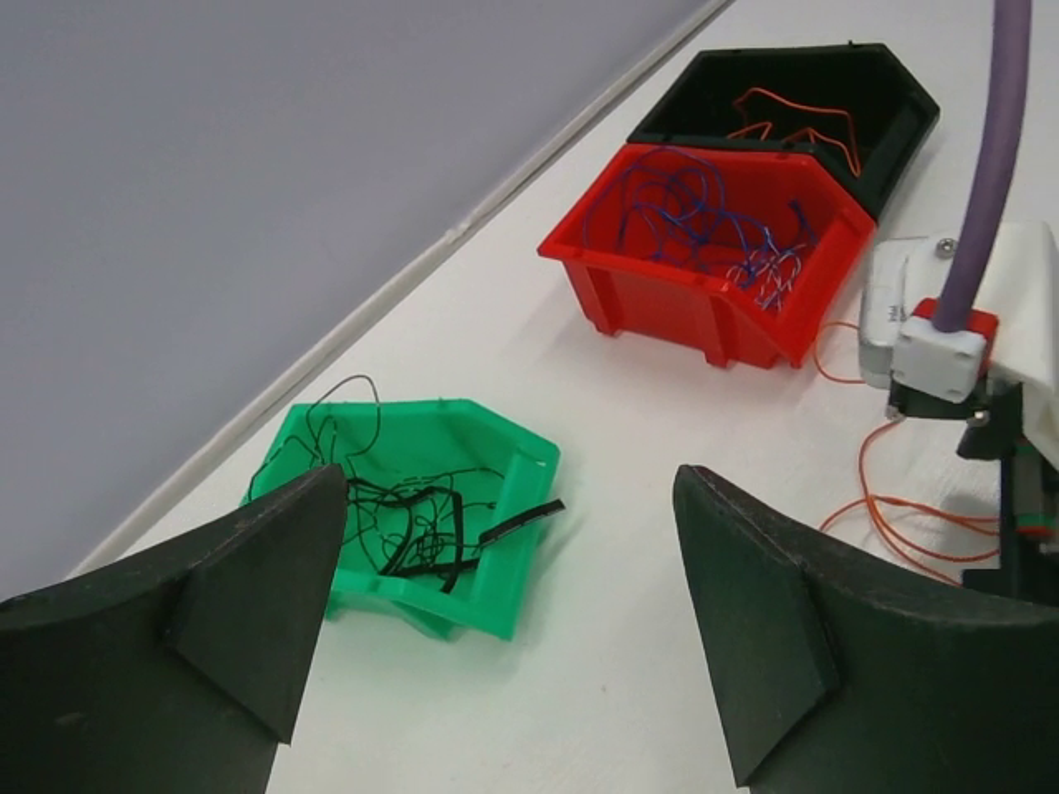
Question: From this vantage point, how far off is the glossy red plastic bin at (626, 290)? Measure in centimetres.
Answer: 42.5

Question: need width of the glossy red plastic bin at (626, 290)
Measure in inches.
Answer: 7.1

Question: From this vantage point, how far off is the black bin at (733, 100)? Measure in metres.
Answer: 0.512

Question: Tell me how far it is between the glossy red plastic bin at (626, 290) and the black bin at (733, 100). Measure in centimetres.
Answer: 21.3

